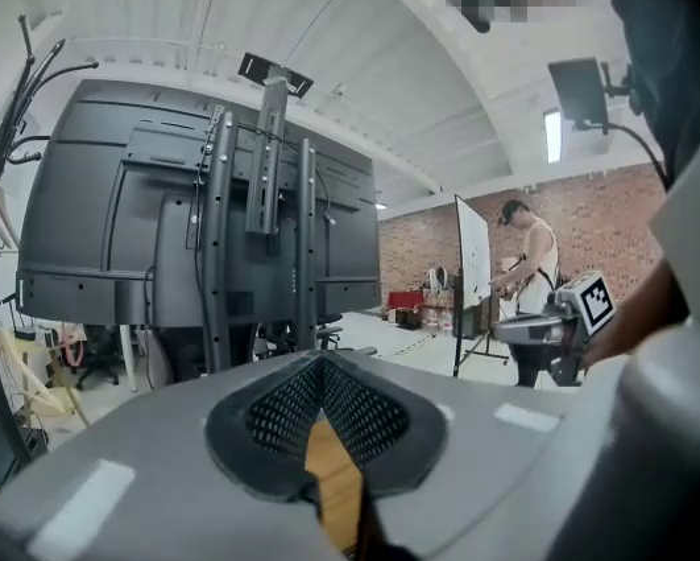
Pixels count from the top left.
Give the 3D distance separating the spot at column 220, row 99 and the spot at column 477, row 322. 13 ft
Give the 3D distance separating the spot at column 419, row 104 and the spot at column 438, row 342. 10 ft
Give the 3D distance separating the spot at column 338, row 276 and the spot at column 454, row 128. 9 ft
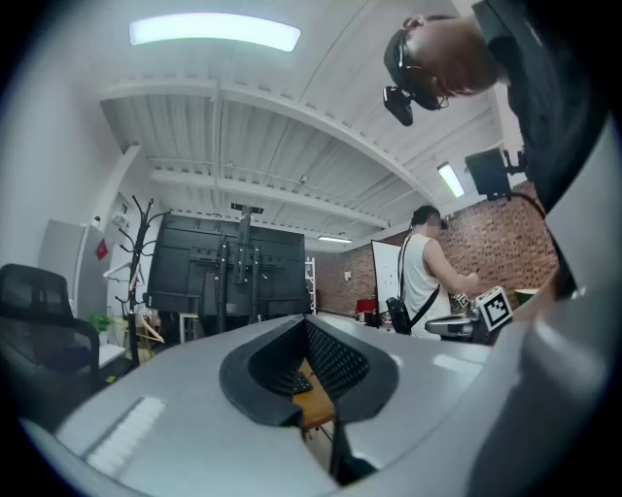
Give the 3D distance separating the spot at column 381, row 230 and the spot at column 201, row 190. 16 ft
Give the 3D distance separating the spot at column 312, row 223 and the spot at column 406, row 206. 8 ft
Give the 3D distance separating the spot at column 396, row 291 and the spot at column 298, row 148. 7 ft
